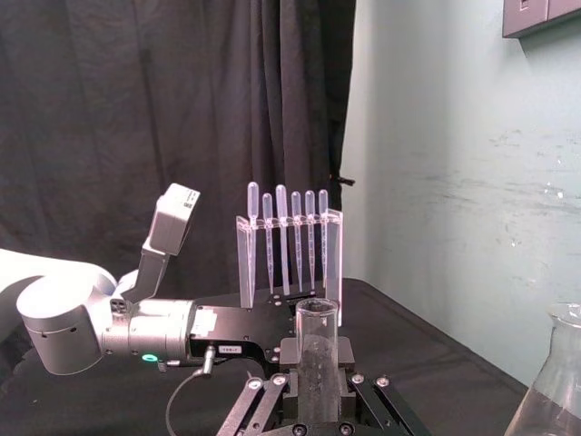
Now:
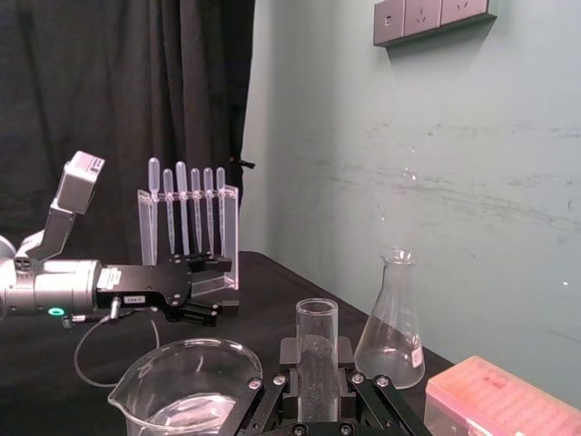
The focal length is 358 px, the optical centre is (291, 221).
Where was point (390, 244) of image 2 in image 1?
[525, 276]
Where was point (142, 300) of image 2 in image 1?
[239, 350]
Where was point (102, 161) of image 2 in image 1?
[197, 193]
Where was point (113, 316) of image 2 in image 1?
[206, 370]
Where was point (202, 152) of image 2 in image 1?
[301, 171]
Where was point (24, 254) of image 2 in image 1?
[120, 296]
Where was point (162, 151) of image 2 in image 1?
[261, 172]
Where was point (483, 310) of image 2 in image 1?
out of view
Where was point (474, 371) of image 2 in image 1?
out of view
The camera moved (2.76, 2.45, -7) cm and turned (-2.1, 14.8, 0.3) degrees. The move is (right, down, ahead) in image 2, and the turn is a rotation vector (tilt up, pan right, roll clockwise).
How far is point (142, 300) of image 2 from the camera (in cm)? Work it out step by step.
In image 1: (239, 350)
Lens distortion: small
Corrected for the turn = (239, 350) rotated by (2.1, -14.8, -0.3) degrees = (141, 345)
Disparity in y = 345 - 300 = 45 px
Pixels from centre = 345 - 221 = 124 px
Depth = (focal length × move down - pixels from centre × move ahead) / disparity = (358 × 2.45 - 124 × (-7)) / 45 = (877.1 - (-868)) / 45 = 1745.1 / 45 = 38.8 cm
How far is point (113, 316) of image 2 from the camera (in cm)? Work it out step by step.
In image 1: (206, 370)
Lens distortion: small
Corrected for the turn = (206, 370) rotated by (2.1, -14.8, -0.3) degrees = (103, 370)
Disparity in y = 370 - 316 = 54 px
Pixels from centre = 370 - 221 = 149 px
Depth = (focal length × move down - pixels from centre × move ahead) / disparity = (358 × 2.45 - 149 × (-7)) / 54 = (877.1 - (-1043)) / 54 = 1920.1 / 54 = 35.6 cm
